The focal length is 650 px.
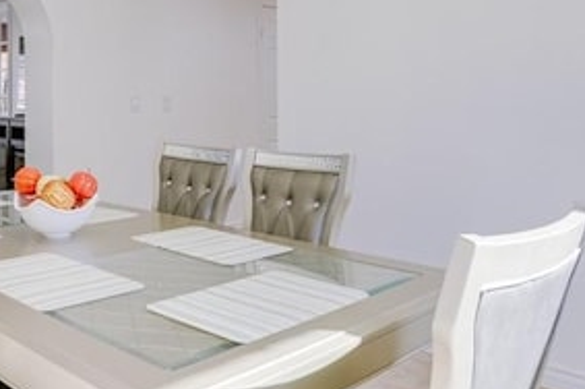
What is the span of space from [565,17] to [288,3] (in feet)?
4.74

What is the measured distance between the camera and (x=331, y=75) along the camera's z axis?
3.56 meters

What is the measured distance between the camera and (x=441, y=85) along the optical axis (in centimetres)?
320

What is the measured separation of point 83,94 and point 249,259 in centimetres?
310

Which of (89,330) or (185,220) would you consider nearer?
(89,330)

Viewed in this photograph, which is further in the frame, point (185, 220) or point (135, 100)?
point (135, 100)

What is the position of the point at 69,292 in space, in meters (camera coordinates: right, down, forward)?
(-0.49, 0.22, 1.41)

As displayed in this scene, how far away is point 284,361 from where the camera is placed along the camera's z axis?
1.15m

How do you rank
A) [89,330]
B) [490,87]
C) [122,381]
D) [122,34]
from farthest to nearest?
[122,34] → [490,87] → [89,330] → [122,381]

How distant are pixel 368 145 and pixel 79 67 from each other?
7.18 ft

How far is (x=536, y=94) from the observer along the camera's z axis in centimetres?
295

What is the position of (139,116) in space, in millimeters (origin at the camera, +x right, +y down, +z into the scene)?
(-1166, -587, 4822)

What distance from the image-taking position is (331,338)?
1.26 m

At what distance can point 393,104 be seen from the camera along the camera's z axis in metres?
3.36

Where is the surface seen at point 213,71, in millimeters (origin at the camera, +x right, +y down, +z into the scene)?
(-665, -1037, 5395)

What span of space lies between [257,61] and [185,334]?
480cm

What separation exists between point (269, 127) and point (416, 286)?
14.5 feet

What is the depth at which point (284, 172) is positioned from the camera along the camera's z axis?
2465mm

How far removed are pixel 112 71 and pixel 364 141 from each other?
212 cm

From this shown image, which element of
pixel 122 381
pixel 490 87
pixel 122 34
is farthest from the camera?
pixel 122 34

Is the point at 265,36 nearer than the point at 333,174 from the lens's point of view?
No

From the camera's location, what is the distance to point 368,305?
146 centimetres

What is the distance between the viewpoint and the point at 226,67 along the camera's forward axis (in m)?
5.51
